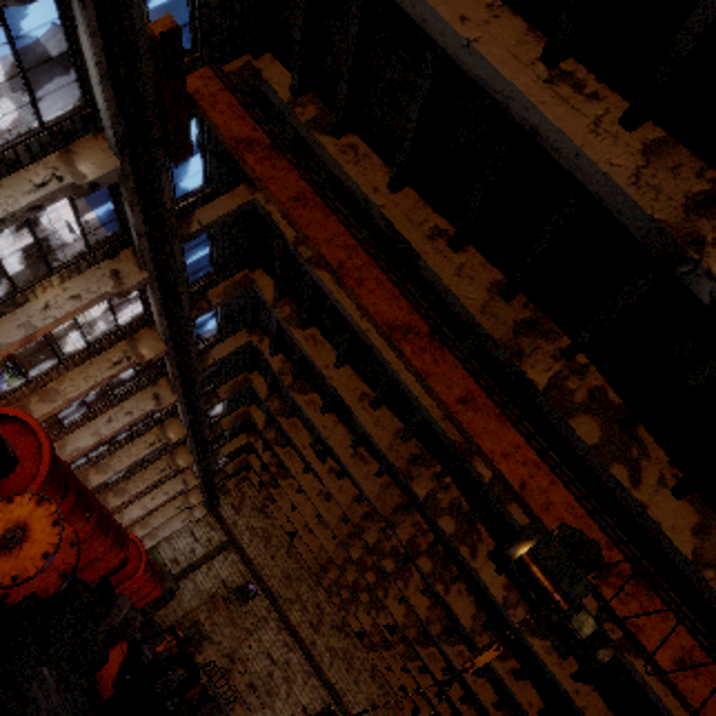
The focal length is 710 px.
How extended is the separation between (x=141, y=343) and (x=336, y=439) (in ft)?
27.1

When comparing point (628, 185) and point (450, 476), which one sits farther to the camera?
point (450, 476)

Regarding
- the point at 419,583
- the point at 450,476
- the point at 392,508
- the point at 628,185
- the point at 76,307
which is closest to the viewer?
the point at 628,185

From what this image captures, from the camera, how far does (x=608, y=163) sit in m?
9.37

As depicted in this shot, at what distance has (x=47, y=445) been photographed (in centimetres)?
1489

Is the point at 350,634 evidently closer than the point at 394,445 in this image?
No

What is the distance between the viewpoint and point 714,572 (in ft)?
40.1

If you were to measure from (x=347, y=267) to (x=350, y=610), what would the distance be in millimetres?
37315

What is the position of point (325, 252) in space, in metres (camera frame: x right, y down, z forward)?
(-0.63, -1.80, 12.33)

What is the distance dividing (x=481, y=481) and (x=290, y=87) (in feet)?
31.8

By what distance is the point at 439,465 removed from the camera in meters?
21.7

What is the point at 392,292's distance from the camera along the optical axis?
40.1ft

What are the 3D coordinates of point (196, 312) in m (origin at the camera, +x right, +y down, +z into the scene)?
(-5.31, -1.46, 22.51)

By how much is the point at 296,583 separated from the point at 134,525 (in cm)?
1141

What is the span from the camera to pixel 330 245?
1240 cm

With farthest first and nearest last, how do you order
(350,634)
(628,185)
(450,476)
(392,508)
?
(350,634)
(392,508)
(450,476)
(628,185)

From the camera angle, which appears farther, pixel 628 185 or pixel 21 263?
pixel 21 263

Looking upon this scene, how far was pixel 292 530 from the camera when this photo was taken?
4659 centimetres

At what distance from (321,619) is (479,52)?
41027mm

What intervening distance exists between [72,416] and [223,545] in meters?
23.8

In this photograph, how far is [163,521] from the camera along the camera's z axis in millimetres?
41283

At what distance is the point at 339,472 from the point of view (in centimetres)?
2943

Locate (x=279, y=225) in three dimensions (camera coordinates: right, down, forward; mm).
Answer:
(-2195, -3488, 18828)
